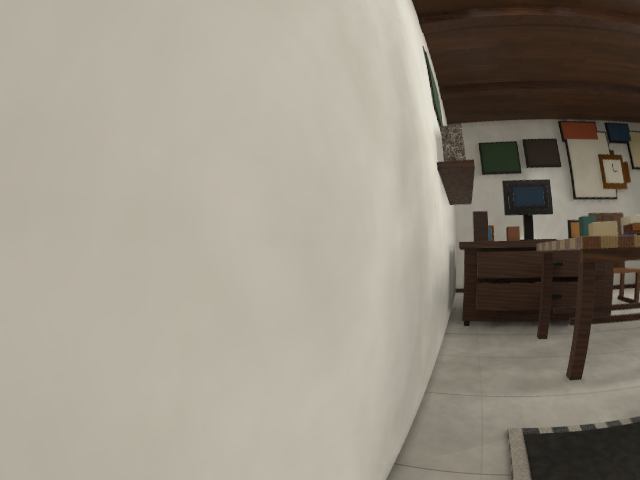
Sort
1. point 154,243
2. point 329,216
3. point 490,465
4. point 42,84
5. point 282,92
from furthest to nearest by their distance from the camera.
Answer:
point 490,465 → point 329,216 → point 282,92 → point 154,243 → point 42,84

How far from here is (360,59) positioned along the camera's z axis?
0.47 meters

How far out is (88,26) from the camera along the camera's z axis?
0.09 m

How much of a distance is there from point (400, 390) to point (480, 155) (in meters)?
5.16

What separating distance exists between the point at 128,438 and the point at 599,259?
1.75 metres

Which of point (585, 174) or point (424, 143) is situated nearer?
point (424, 143)

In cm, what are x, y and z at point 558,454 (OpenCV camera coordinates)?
(79.0, 71.0, 52.9)

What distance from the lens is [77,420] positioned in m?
0.09

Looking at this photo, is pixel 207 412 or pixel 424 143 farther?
pixel 424 143

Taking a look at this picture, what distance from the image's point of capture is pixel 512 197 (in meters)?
2.88

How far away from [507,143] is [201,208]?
5.73m

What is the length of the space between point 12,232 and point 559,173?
6.02 metres

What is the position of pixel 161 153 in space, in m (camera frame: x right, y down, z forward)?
(-0.093, -0.051, 0.148)

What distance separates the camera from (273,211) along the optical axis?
245 millimetres

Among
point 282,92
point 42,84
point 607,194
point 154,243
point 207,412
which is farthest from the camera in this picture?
point 607,194

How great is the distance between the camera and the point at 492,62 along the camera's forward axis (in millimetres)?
2864

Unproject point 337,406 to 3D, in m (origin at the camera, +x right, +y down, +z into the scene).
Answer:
(0.024, 0.229, 0.352)

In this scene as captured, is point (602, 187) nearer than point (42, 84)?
No

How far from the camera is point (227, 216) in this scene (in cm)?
19.8

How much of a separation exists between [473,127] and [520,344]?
14.517 ft

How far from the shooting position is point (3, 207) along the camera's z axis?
6.9 centimetres

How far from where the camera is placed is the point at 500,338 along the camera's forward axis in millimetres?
1969
